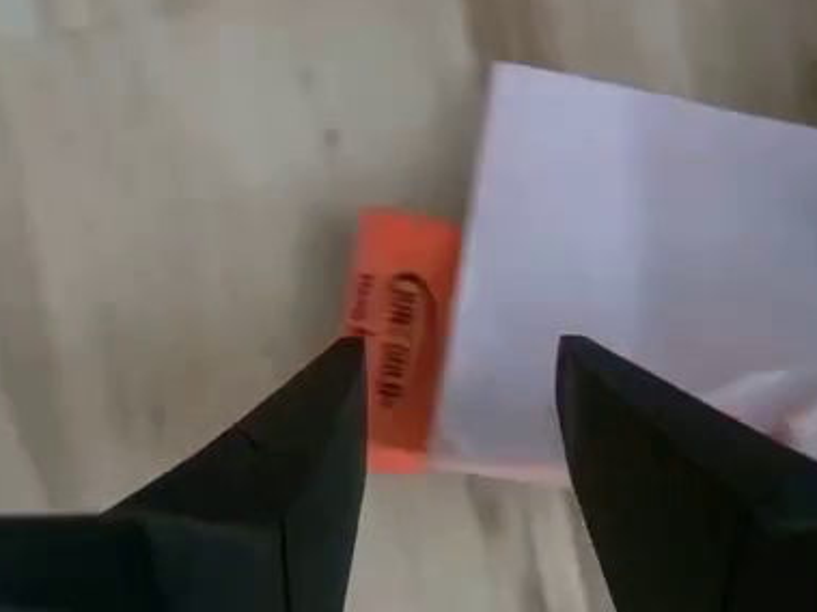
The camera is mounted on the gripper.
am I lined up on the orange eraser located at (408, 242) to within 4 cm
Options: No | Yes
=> Yes
